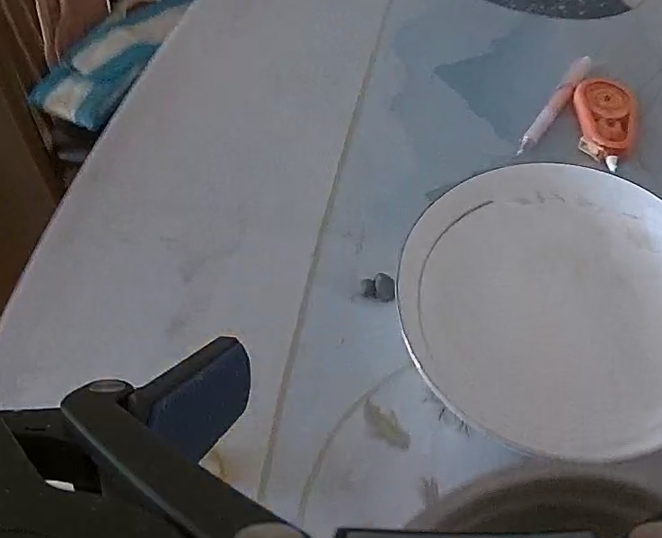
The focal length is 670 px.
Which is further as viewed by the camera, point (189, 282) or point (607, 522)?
point (189, 282)

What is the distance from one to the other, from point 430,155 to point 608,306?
0.17m

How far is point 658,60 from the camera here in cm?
53.1

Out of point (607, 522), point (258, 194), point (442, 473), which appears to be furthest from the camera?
point (258, 194)

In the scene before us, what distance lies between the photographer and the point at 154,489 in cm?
7.4

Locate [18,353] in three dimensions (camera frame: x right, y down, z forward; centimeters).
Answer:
(-19.7, 5.6, 38.6)

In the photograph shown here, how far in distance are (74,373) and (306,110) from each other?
0.26 metres

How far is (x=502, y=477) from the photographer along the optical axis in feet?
0.93

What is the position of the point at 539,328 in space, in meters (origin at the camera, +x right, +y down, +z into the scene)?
(0.121, 0.036, 0.381)

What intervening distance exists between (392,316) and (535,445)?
0.12 m

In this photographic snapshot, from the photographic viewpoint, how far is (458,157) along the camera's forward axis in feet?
1.53

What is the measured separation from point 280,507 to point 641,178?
1.108 ft

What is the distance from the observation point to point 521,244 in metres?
0.41

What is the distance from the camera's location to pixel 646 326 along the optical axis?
1.247 ft

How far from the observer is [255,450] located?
13.84 inches

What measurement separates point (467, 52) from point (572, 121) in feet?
0.37

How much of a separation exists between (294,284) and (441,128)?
6.66 inches

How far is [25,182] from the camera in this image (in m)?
1.52

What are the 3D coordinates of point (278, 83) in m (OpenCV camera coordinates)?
(-0.045, -0.145, 0.517)

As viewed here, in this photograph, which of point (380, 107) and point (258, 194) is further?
point (380, 107)

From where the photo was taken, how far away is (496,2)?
1.909ft

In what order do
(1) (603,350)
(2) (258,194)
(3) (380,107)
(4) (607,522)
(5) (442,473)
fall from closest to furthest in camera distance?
(4) (607,522), (5) (442,473), (1) (603,350), (2) (258,194), (3) (380,107)

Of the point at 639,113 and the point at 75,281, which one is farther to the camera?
the point at 639,113
